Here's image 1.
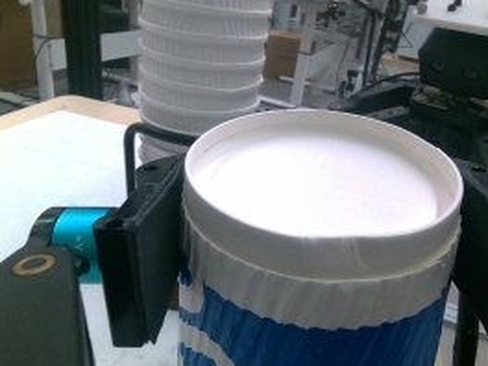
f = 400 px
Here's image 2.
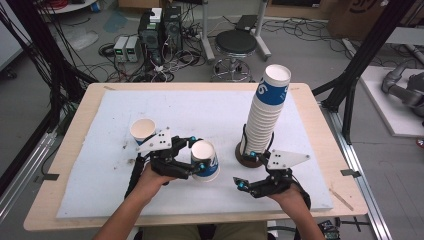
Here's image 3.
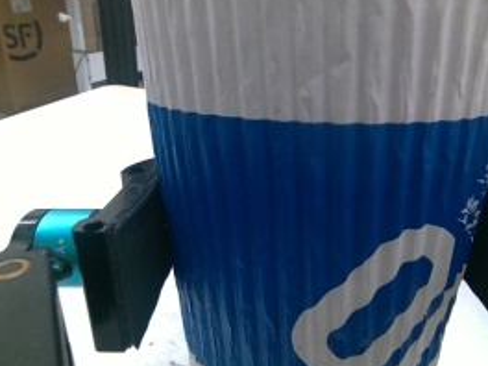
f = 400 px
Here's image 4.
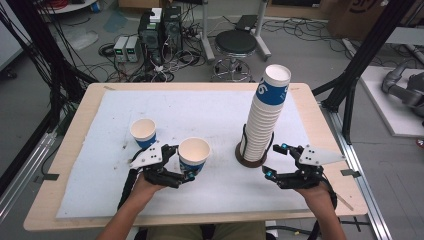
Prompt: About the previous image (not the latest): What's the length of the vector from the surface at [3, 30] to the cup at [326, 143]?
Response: roughly 2.603 m

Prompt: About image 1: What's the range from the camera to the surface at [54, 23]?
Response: roughly 2.137 m

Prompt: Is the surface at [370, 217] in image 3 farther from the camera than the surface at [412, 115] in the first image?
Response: no

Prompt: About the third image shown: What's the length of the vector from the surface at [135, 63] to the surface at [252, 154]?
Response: roughly 1.433 m

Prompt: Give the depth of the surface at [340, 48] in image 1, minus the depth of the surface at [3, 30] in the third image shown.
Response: 1.028 m

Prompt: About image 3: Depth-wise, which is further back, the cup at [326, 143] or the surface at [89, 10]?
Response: the surface at [89, 10]

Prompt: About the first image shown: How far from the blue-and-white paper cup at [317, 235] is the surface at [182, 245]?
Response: roughly 0.036 m

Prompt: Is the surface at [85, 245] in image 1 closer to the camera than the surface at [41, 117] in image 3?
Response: yes

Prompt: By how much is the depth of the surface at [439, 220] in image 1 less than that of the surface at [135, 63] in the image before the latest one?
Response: 1.316 m

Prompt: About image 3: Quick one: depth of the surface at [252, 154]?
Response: roughly 0.061 m

